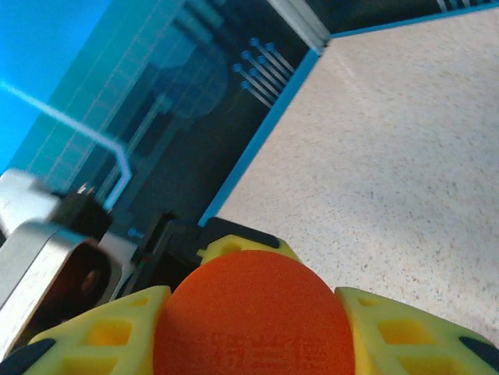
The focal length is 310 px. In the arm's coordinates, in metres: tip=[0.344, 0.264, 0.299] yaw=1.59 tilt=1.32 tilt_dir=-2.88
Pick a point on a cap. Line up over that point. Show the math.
Cap: pixel (249, 320)
Where the gripper would land: (255, 304)
Gap right in the picture ≈ 0.012 m
Gap up in the picture ≈ -0.011 m
Picture right, in the arm's axes = (cos(yaw), sin(yaw)) = (cos(1.59), sin(1.59)) = (-0.019, 1.000)
Picture up, in the arm's axes = (-sin(yaw), cos(yaw)) = (-1.000, -0.019)
Move = gap right × picture right + gap up × picture up = 0.012 × (-0.019, 1.000) + (-0.011) × (-1.000, -0.019) = (0.011, 0.012) m
New position = tip + move = (0.344, 0.264) + (0.011, 0.012) = (0.355, 0.276) m
Distance to move = √(0.011² + 0.012²) = 0.016 m
Lined up before moving (within 0.02 m)? 0.016 < 0.02, so yes
